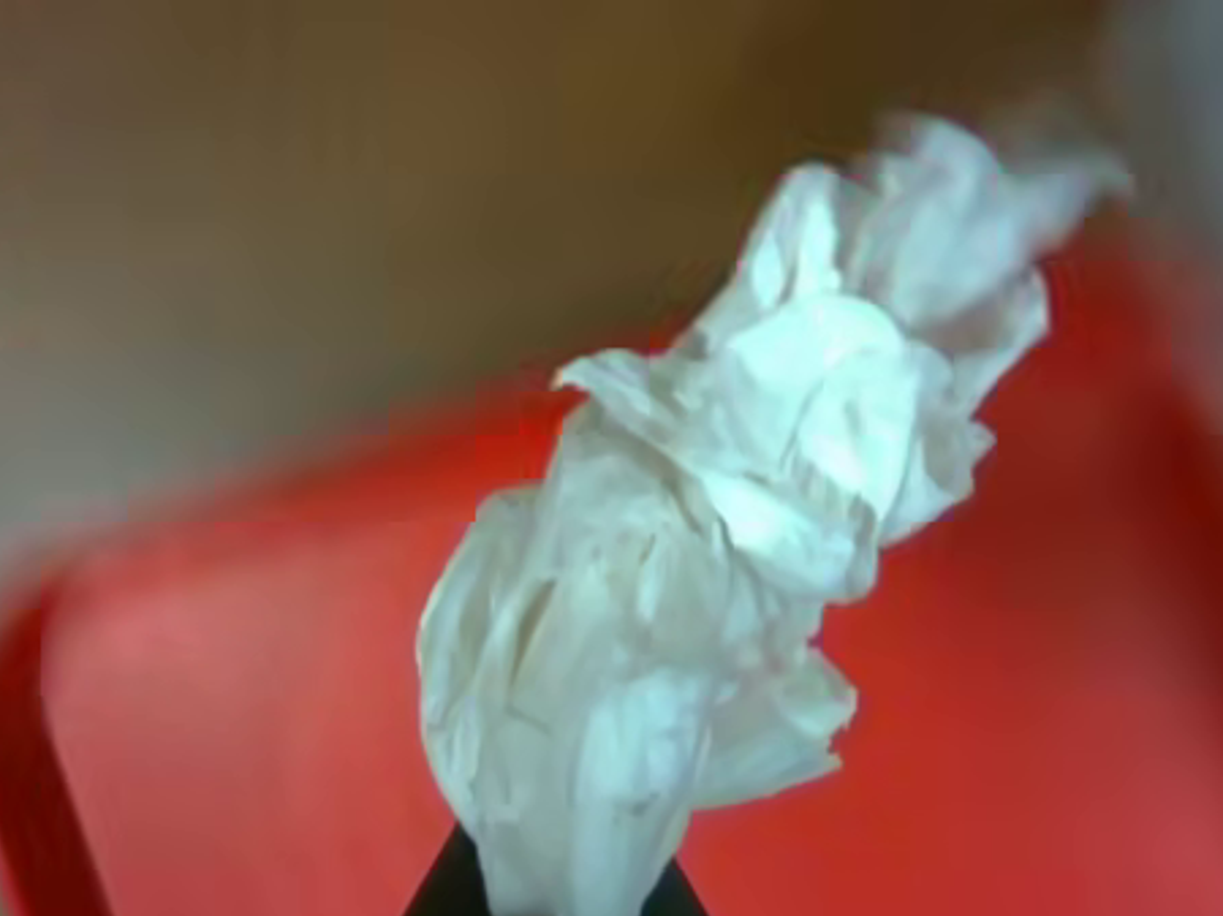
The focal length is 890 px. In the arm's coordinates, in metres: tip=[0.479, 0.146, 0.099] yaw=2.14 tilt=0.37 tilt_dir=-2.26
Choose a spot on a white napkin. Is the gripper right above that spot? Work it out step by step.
White napkin: pixel (637, 702)
Where the gripper would land: (608, 615)
Offset right in the image ≈ 0.009 m
Offset up in the image ≈ 0.017 m (as if seen from straight overhead; perspective puts the point's pixel below the landing spot)
Image right, in the arm's axes = (cos(yaw), sin(yaw)) = (cos(2.14), sin(2.14)) = (-0.539, 0.842)
Image up, in the arm's axes = (-sin(yaw), cos(yaw)) = (-0.842, -0.539)
Move = offset right × image right + offset up × image up = 0.009 × (-0.539, 0.842) + 0.017 × (-0.842, -0.539) = (-0.019, -0.002) m
Target = tip + move = (0.479, 0.146) + (-0.019, -0.002) = (0.460, 0.144) m
Length of the move = √((-0.019)² + (-0.002)²) = 0.019 m
Lined up (within 0.02 m)? 0.019 < 0.02, so yes
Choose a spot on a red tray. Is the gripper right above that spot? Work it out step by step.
Red tray: pixel (1047, 833)
Where the gripper would land: (608, 615)
Offset right in the image ≈ 0.091 m
Offset up in the image ≈ -0.043 m
Image right, in the arm's axes = (cos(yaw), sin(yaw)) = (cos(2.14), sin(2.14)) = (-0.539, 0.842)
Image up, in the arm's axes = (-sin(yaw), cos(yaw)) = (-0.842, -0.539)
Move = offset right × image right + offset up × image up = 0.091 × (-0.539, 0.842) + (-0.043) × (-0.842, -0.539) = (-0.013, 0.100) m
Target = tip + move = (0.479, 0.146) + (-0.013, 0.100) = (0.466, 0.246) m
Length of the move = √((-0.013)² + 0.100²) = 0.101 m
Lined up (within 0.02 m)? 0.101 ≥ 0.02, so no
